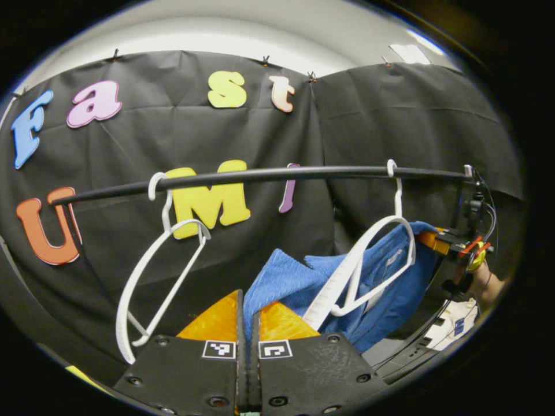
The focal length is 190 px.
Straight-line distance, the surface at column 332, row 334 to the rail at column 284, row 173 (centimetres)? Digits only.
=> 16.6
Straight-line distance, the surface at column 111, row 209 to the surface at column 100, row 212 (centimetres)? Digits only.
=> 4.3
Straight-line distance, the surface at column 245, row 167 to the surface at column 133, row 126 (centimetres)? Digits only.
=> 42.9
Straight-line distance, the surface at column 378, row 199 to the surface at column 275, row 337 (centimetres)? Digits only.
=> 84.1
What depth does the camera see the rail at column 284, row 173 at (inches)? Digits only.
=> 7.5
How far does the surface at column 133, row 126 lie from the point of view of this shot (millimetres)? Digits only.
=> 382
